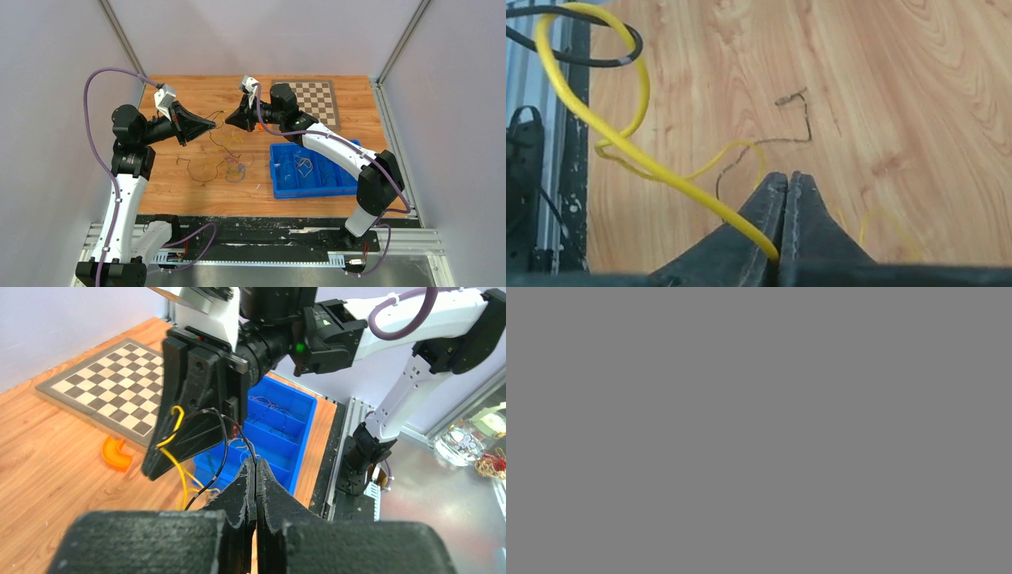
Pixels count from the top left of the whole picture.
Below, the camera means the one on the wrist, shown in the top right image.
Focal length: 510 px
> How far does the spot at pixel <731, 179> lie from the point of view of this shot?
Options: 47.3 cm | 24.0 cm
47.3 cm
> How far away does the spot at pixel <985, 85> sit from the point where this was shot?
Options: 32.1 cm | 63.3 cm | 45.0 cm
45.0 cm
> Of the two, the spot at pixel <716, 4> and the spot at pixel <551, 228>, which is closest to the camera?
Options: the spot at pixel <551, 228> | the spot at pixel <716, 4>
the spot at pixel <551, 228>
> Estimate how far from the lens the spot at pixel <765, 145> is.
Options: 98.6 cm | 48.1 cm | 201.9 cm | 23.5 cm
48.1 cm
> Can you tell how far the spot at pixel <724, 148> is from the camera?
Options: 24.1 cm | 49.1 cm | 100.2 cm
49.1 cm
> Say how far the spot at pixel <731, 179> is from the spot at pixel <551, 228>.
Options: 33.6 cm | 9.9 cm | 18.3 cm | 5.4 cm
18.3 cm
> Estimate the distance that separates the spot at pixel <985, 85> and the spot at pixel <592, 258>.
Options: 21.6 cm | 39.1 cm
39.1 cm
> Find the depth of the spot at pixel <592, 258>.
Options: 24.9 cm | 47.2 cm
47.2 cm
